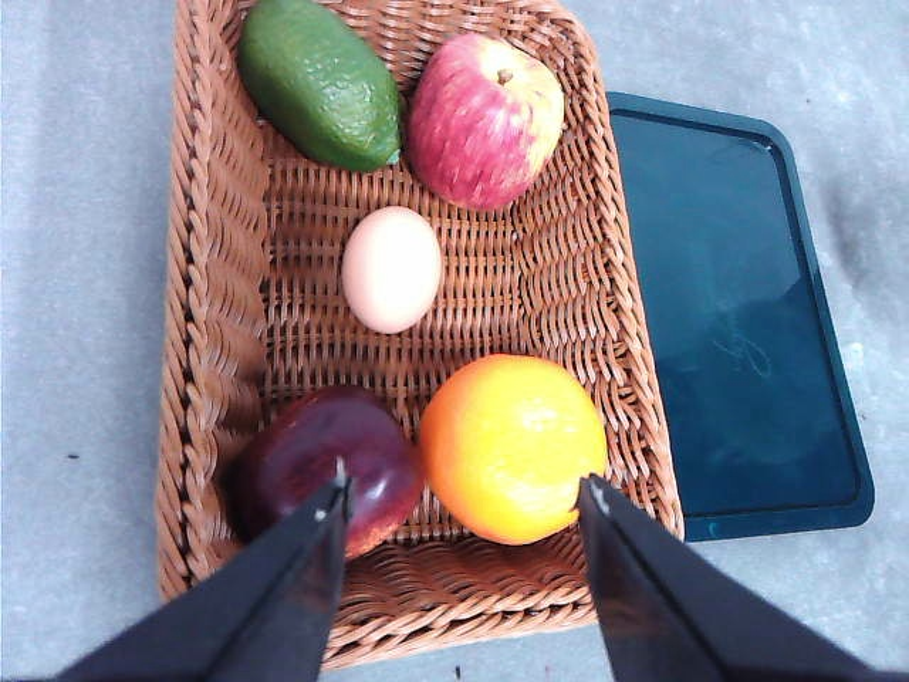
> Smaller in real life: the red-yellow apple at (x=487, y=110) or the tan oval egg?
tan oval egg
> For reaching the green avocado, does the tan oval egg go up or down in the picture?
up
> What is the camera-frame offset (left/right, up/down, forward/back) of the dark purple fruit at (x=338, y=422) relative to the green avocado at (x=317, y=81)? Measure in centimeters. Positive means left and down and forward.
-1.9, 13.7, -4.8
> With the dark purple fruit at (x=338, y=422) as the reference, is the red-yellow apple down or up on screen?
up
